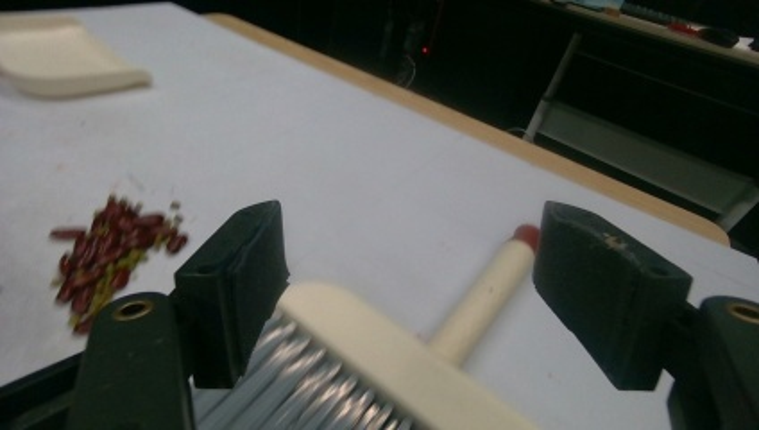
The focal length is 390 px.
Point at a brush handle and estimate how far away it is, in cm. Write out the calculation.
Pixel: (464, 326)
Edge pixels: (475, 282), (504, 303)
Apparent span = √((504 - 475)² + (303 - 282)²) = 36 px
Real span ≈ 2.2 cm
Depth = focal length × real span / apparent span = 390 × 2.2 / 36 = 23.8 cm
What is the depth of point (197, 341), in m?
0.07
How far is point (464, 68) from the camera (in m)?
1.83
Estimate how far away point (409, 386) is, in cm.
19.0
